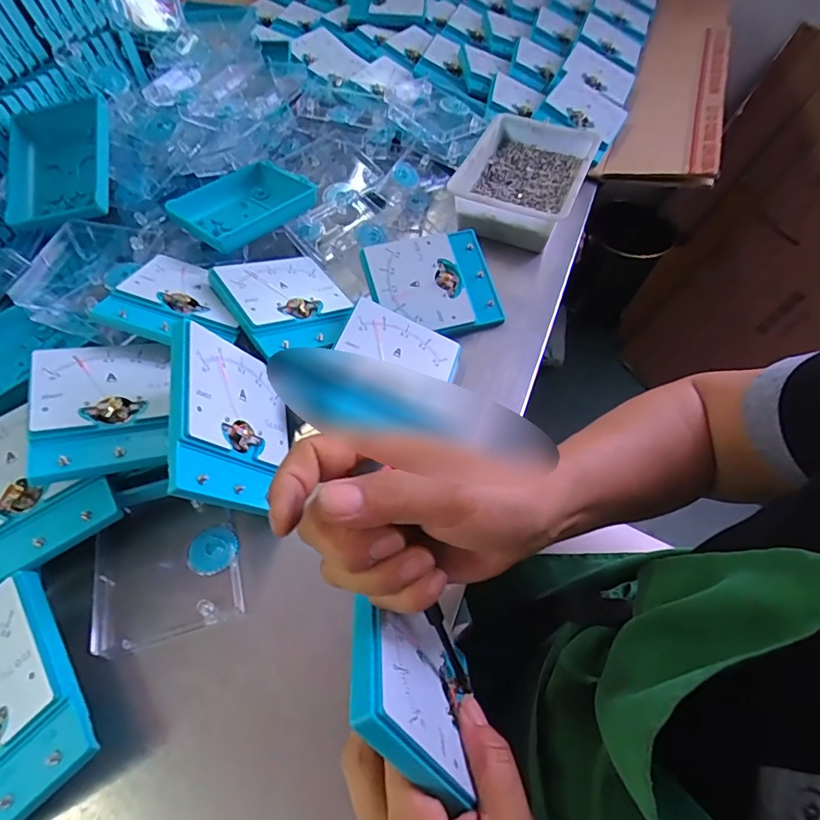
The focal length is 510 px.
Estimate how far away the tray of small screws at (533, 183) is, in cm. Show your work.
Edge pixels: (544, 122), (492, 240)
True span ≈ 14.0 cm
Apparent span = √((544 − 492)² + (240 − 122)²) = 129 px
Distance from the camera = focal length × true span / apparent span = 510 × 14.0 / 129 = 55.3 cm
